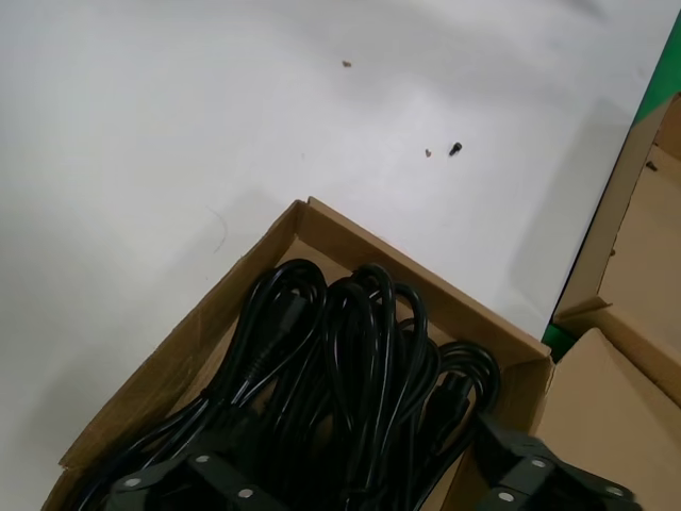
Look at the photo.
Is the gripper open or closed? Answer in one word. Open
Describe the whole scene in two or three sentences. An open cardboard box full of bundled black cables sits on a white surface, with dark gripper fingers reaching in at the bottom of the view. Part of another cardboard box is at the right, near a green area. A few tiny dark and brown bits are scattered on the white surface.
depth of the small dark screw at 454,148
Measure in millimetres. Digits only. 354
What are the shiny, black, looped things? Bundled power cables
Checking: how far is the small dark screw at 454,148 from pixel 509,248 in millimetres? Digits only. 96
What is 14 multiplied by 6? 84
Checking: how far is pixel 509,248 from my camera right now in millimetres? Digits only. 331
